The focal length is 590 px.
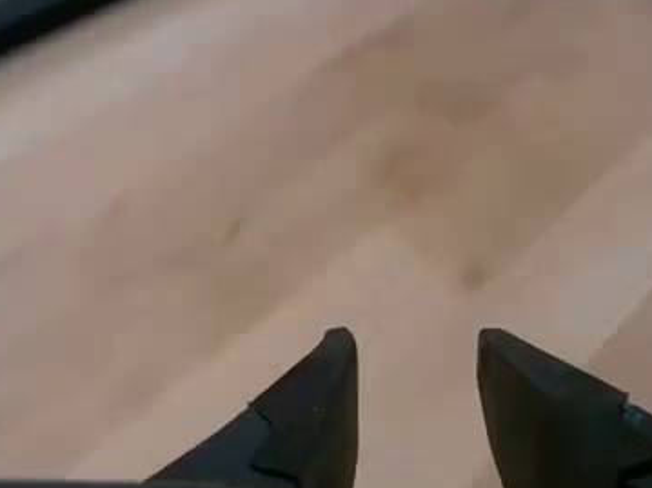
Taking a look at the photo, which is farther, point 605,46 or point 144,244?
point 605,46

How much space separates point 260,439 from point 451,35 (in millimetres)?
282

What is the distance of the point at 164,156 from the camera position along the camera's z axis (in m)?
0.270

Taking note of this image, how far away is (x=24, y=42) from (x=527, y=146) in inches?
10.24

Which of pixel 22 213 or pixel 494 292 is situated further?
pixel 22 213

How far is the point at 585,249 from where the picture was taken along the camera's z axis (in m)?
0.231

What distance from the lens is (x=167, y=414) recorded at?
20.4 cm

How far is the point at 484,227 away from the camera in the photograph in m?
0.239

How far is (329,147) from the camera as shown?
267mm

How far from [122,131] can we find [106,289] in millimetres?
84

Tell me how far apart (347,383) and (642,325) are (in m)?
0.170

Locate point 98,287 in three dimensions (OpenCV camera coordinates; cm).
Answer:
(-8.8, 1.7, 23.4)

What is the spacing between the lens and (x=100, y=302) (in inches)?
9.08

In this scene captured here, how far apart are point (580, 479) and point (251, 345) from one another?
0.164 m

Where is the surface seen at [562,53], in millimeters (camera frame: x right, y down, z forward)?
(120, -97, 294)

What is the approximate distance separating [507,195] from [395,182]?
1.90 inches

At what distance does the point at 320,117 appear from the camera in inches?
10.92

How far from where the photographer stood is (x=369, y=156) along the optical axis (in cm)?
26.3

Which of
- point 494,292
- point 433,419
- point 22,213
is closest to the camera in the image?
point 433,419

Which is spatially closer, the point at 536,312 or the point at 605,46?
the point at 536,312

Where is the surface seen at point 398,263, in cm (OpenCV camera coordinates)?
(2.9, 0.8, 23.2)

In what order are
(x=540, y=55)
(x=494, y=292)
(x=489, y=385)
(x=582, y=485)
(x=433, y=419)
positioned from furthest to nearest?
(x=540, y=55) > (x=494, y=292) > (x=433, y=419) > (x=489, y=385) > (x=582, y=485)

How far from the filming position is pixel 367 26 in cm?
31.2
